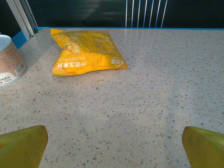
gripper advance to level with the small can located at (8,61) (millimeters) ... 155
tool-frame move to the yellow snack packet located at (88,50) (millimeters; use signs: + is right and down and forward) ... -46, -16, 170
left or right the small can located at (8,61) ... left
